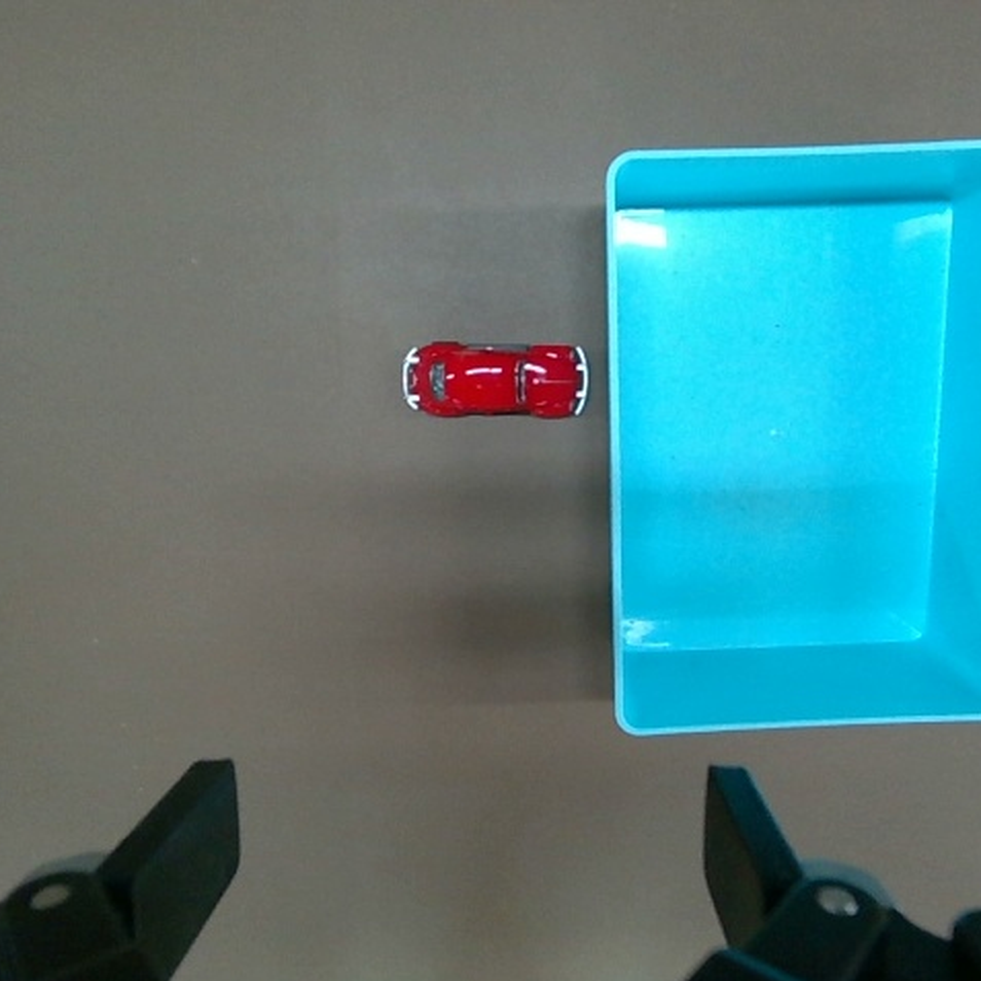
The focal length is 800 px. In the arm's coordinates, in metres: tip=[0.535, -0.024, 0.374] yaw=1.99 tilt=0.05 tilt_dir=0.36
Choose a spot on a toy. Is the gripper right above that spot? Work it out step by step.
Toy: at (451, 379)
Going straight down, the gripper lands at: (511, 494)
Offset right in the image ≈ -0.035 m
Offset up in the image ≈ 0.079 m
Image right, in the arm's axes = (cos(yaw), sin(yaw)) = (cos(1.99), sin(1.99)) = (-0.407, 0.913)
Image up, in the arm's axes = (-sin(yaw), cos(yaw)) = (-0.913, -0.407)
Move = offset right × image right + offset up × image up = -0.035 × (-0.407, 0.913) + 0.079 × (-0.913, -0.407) = (-0.058, -0.064) m
Target = tip + move = (0.535, -0.024) + (-0.058, -0.064) = (0.477, -0.088) m
Length of the move = √((-0.058)² + (-0.064)²) = 0.086 m
Lined up (within 0.02 m)? 0.086 ≥ 0.02, so no
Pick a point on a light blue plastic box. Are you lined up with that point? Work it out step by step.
Light blue plastic box: at (836, 317)
Going straight down, the gripper lands at: (511, 494)
Offset right in the image ≈ 0.213 m
Offset up in the image ≈ 0.116 m
Image right, in the arm's axes = (cos(yaw), sin(yaw)) = (cos(1.99), sin(1.99)) = (-0.407, 0.913)
Image up, in the arm's axes = (-sin(yaw), cos(yaw)) = (-0.913, -0.407)
Move = offset right × image right + offset up × image up = 0.213 × (-0.407, 0.913) + 0.116 × (-0.913, -0.407) = (-0.193, 0.147) m
Target = tip + move = (0.535, -0.024) + (-0.193, 0.147) = (0.342, 0.123) m
Length of the move = √((-0.193)² + 0.147²) = 0.243 m
Lined up (within 0.02 m)? 0.243 ≥ 0.02, so no
